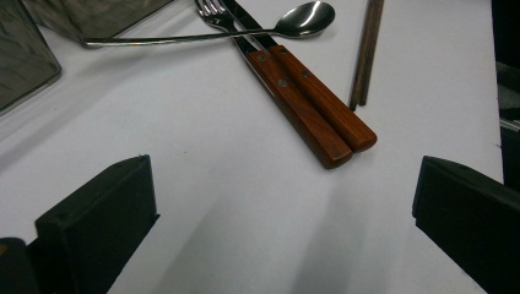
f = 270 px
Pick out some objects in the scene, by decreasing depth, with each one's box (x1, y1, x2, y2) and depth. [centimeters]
silver metal spoon: [83, 1, 335, 48]; 21.0 cm
brown wooden chopstick: [350, 0, 384, 110]; 20.8 cm
wooden handled knife: [222, 0, 377, 152]; 14.2 cm

